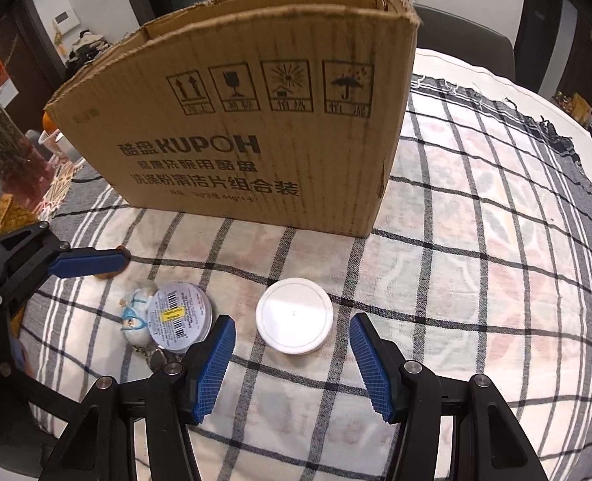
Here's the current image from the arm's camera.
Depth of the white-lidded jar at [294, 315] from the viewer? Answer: 12.0 cm
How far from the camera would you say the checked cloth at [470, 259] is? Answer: 16.1 cm
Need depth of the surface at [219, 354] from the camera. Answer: 8.8 cm
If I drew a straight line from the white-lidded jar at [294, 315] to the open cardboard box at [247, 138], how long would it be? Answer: 8.8 cm
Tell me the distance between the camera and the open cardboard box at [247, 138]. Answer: 10.8 cm
